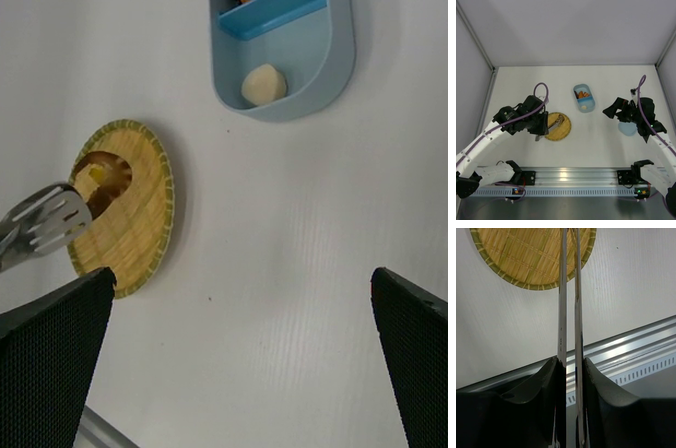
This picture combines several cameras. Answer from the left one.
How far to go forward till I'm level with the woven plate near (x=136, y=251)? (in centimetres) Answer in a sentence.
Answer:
Looking down the gripper's axis, the fingertips are behind the woven plate near (x=136, y=251) by 16.1 cm.
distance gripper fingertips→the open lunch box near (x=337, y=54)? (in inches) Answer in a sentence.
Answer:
The gap from the gripper tips to the open lunch box near (x=337, y=54) is around 7.3 in.
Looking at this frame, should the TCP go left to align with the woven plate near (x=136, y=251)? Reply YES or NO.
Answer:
YES.
